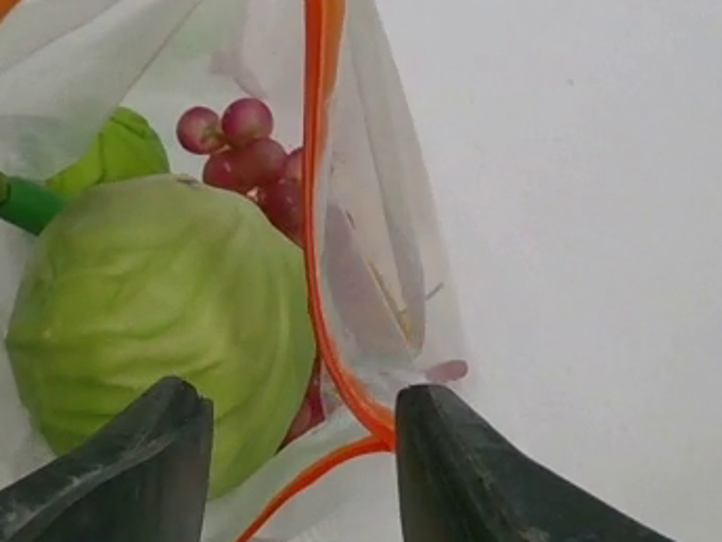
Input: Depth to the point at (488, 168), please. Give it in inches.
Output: Close to 19.0 inches.
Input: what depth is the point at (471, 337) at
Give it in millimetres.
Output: Maybe 439 millimetres.
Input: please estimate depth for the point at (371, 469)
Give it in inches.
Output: That's 15.8 inches.
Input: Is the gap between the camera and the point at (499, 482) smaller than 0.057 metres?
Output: no
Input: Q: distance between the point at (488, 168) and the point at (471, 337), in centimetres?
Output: I get 9.8 centimetres.
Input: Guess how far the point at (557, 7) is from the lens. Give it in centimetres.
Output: About 54.0 centimetres from the camera.
